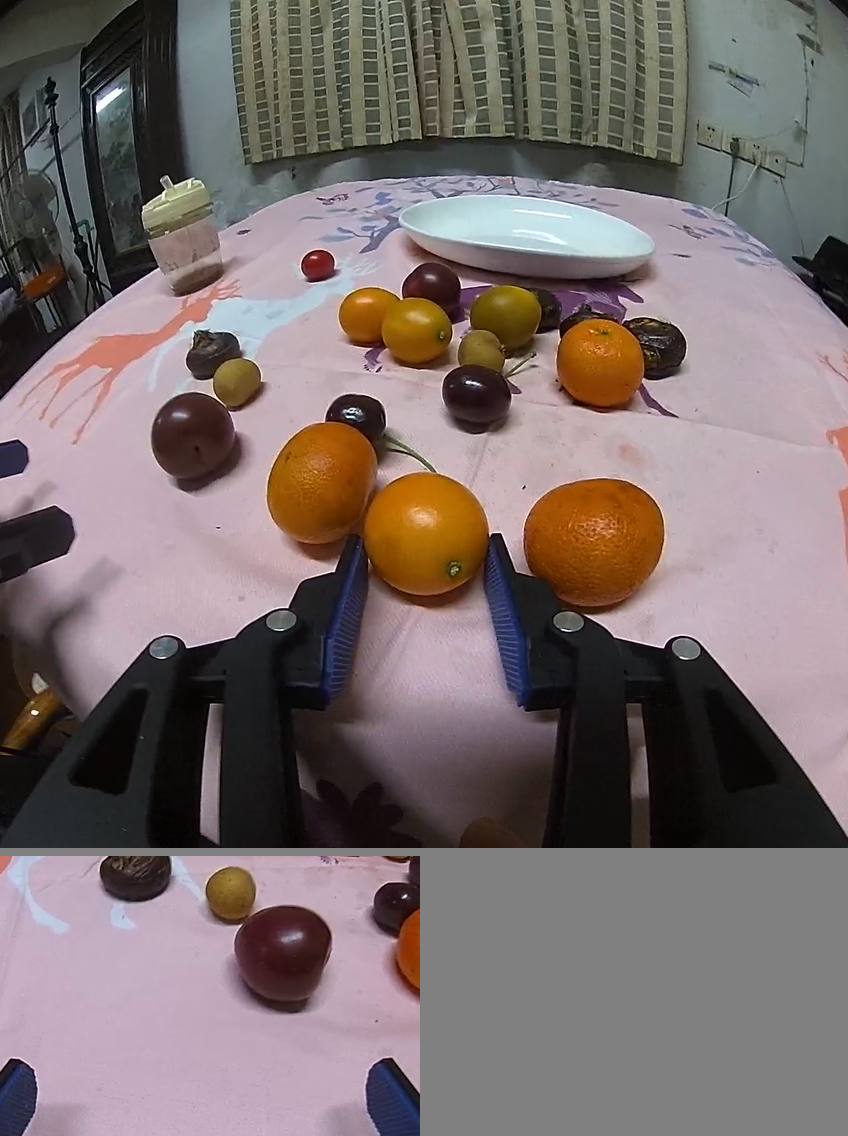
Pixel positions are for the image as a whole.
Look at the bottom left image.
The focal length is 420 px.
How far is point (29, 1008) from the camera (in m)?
0.170
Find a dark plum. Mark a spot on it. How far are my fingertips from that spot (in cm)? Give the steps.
Where the fingertips would meet: at (198, 1058), depth ≈ 13.1 cm
Dark plum: at (284, 951), depth ≈ 15.8 cm
Ahead = object depth − fingertip depth = 15.8 − 13.1 = 2.7 cm
Right of the fingertips ≈ 3.3 cm
Down from the fingertips ≈ -3.4 cm
Total distance = √(ahead² + right² + down²) = √(2.7² + 3.3² + (-3.4)²) = 5.5 cm
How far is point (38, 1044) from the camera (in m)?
0.158
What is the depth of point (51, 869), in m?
0.235
